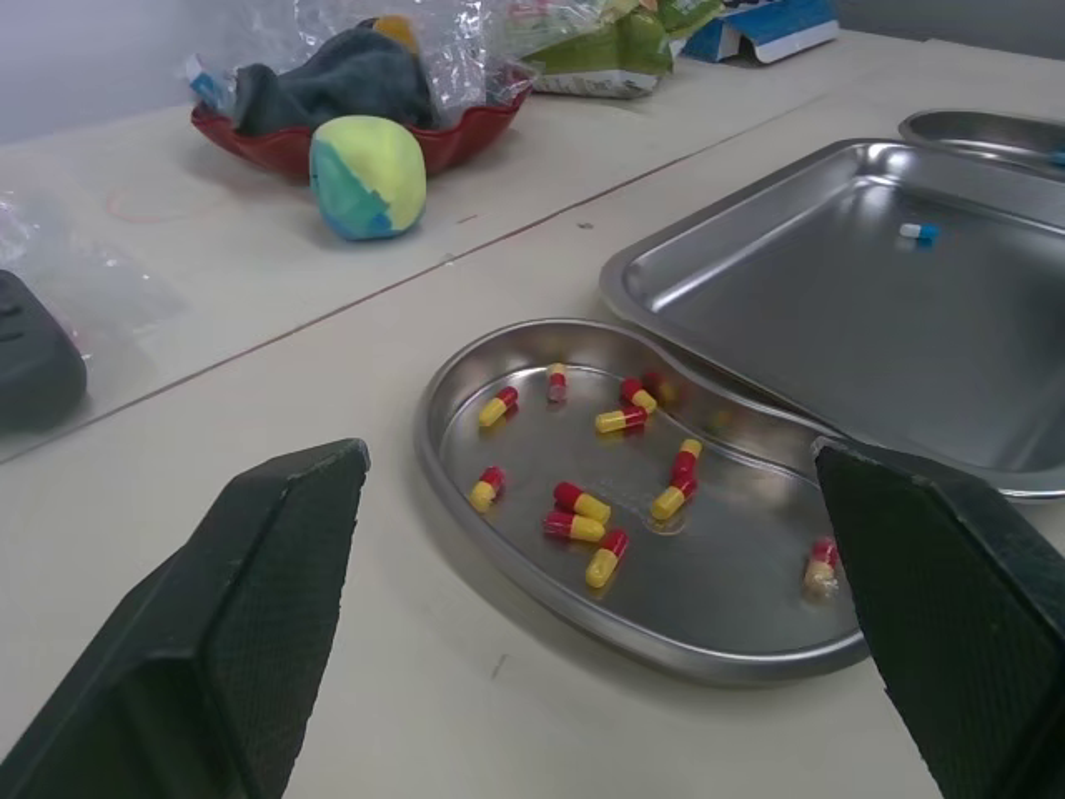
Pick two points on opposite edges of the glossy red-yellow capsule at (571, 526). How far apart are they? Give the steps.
Actual size: about 2.0 cm
Opposite edges: (545, 522), (604, 531)
Size in the image = sqrt((604 - 545)^2 + (531 - 522)^2) = 60 px
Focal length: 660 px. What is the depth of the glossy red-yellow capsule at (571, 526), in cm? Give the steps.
Distance from the camera = focal length * actual size / size in the image = 660 * 2.0 / 60 = 22.0 cm
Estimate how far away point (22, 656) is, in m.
0.184
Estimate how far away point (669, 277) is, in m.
0.334
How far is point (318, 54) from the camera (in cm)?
41.9
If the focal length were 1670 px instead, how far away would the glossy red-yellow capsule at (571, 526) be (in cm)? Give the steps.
Distance from the camera = focal length * actual size / size in the image = 1670 * 2.0 / 60 = 55.7 cm
